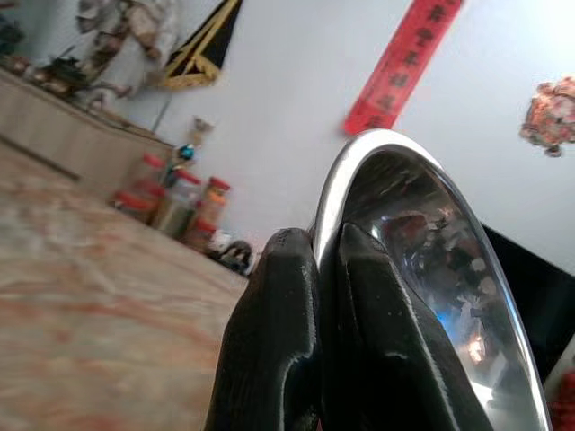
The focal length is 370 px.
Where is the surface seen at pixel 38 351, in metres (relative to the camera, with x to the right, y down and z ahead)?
(-0.259, 0.136, 0.370)

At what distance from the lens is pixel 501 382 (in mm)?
179

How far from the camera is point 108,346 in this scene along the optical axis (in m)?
0.433

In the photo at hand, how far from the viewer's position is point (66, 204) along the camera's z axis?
0.833 metres

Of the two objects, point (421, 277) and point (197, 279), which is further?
point (197, 279)

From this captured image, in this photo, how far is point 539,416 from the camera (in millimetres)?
165

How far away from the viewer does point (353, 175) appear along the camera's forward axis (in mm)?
107

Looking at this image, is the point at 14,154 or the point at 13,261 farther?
the point at 14,154

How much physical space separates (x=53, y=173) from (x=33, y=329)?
0.704 metres

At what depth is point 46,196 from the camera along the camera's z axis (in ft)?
2.684

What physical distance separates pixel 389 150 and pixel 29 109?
3.600 ft

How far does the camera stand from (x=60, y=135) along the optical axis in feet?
3.091

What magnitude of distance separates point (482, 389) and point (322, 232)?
15.2cm

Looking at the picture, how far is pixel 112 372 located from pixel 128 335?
0.079 metres

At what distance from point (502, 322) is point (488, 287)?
18 mm

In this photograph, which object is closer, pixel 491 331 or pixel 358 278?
pixel 358 278

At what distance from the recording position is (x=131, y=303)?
550 millimetres

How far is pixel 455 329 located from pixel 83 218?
84.8 centimetres

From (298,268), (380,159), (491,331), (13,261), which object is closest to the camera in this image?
(298,268)

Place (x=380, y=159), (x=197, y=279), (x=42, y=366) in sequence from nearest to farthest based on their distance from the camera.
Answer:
(x=380, y=159) → (x=42, y=366) → (x=197, y=279)

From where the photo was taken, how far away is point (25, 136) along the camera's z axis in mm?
939

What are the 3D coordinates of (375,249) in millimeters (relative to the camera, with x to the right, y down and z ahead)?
(18, 7, 79)

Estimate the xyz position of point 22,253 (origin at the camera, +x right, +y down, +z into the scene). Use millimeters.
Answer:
(-392, 51, 524)
